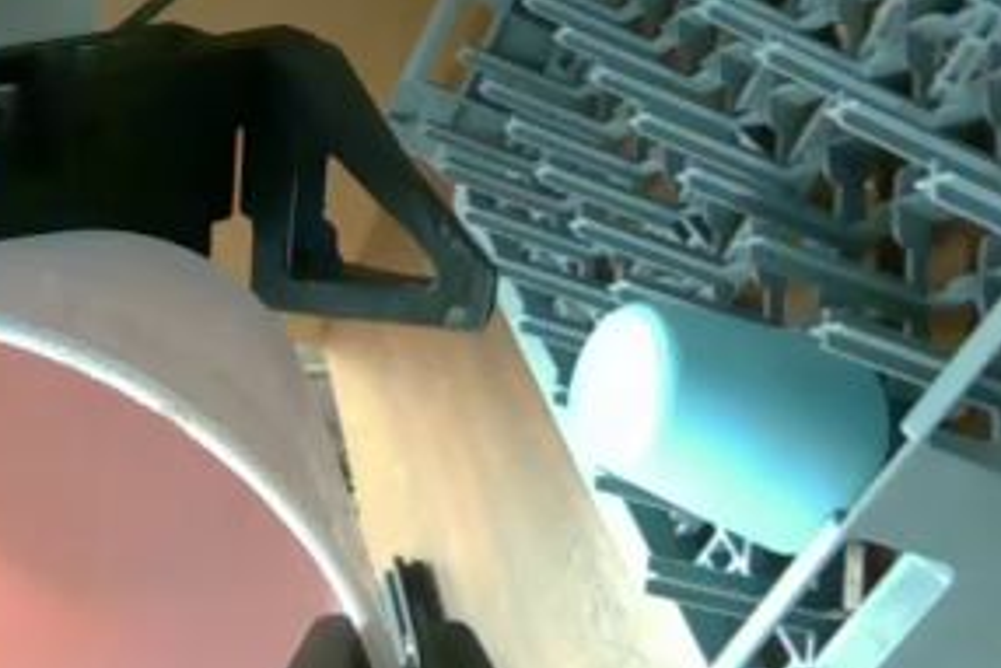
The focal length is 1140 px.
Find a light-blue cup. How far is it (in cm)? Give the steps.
Pixel: (729, 417)
Opposite edges: (687, 508), (769, 326)
Size in pixels = sqrt((769 - 687)^2 + (508 - 326)^2) = 200 px
True size ≈ 6.5 cm
Depth = focal length * true size / size in pixels = 1140 * 6.5 / 200 = 37.0 cm
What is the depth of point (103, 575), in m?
0.149
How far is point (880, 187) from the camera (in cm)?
46.4
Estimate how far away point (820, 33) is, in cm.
52.1
